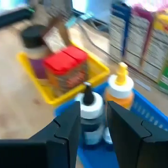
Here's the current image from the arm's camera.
1. left/right + up/down from the gripper's centerline to the red block near [66, 63]
(in mm)
Left 33 mm, then up 5 mm.
2. Tell me the along-axis distance from the gripper's tips to the black-capped bottle near [90, 109]. (in mm)
36 mm.
3. How far does the TCP still need to travel forward to reach the level of the orange-topped bottle near [121, 88]? (in mm)
58 mm.
4. Distance and direction, both horizontal and vertical, from the gripper's aim to the black-capped bottle near [90, 109]? (in mm)
Left 3 mm, then down 21 mm.
5. Figure out whether the orange-topped bottle near [121, 88] lies left or right of the hand.
Right.
6. Tell me the distance from the viewpoint to the red block near [66, 63]. (in mm)
225 mm.
